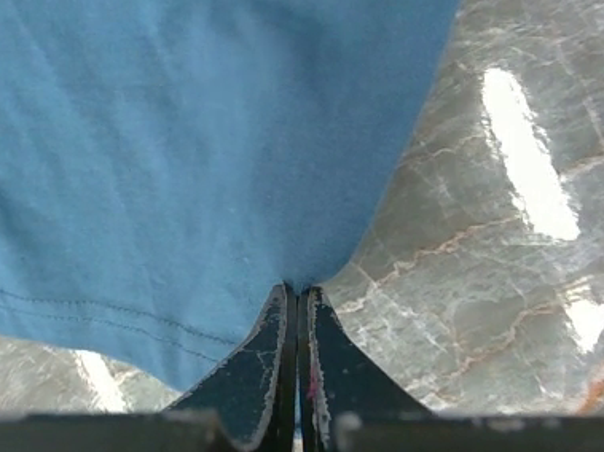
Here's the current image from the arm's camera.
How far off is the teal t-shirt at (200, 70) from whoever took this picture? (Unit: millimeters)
196
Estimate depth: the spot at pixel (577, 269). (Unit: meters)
0.191
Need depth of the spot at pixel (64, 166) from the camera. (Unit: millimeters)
214
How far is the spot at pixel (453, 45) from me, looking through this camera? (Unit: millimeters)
183
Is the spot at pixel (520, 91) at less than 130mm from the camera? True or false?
False
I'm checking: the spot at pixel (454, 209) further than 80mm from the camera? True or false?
True
